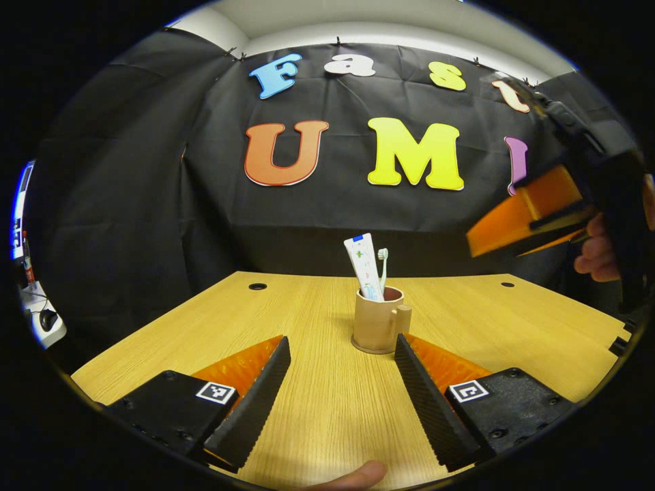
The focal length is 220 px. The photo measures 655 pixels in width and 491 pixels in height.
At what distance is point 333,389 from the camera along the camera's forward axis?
21.1 cm

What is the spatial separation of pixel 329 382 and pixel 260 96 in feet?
3.194

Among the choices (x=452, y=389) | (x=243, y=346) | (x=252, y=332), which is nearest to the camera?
(x=452, y=389)

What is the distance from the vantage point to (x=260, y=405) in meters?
0.075

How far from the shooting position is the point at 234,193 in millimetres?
651

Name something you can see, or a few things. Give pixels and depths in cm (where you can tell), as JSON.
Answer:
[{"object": "pale green toothbrush", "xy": [382, 262]}, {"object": "beige cup", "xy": [377, 326], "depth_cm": 28.4}]

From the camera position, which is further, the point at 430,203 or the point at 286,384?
the point at 430,203

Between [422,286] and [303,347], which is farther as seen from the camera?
[422,286]

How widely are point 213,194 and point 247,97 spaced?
1.496ft

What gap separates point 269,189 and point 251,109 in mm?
390

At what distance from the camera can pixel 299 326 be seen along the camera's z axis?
0.370 meters

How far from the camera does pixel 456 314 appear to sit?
0.390m

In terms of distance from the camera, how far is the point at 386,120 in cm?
62.1

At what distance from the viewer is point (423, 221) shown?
65.1 cm

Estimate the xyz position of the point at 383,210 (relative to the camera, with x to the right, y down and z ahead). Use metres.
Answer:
(0.171, -0.125, 0.653)

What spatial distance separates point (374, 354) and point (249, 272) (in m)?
0.532

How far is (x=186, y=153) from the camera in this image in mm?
604

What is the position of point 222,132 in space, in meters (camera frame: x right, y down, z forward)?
(-0.383, -0.456, 0.617)
